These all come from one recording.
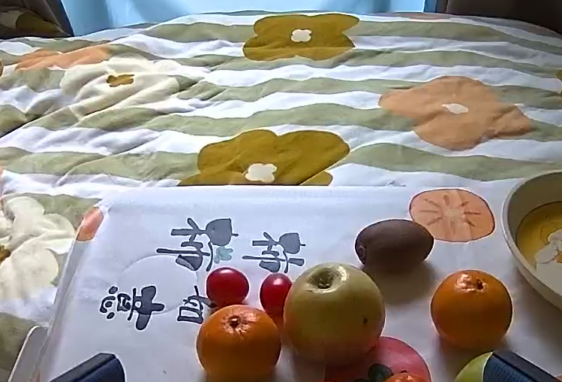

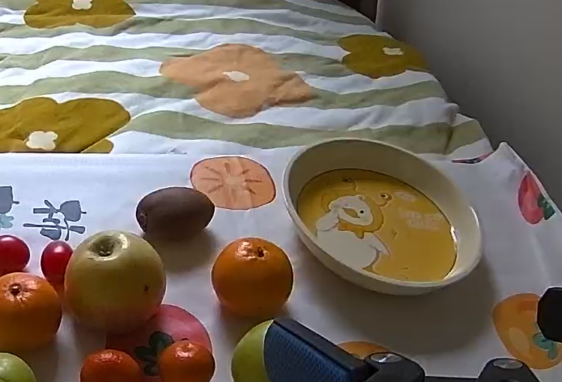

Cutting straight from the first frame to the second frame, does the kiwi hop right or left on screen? left
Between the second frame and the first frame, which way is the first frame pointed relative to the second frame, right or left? left
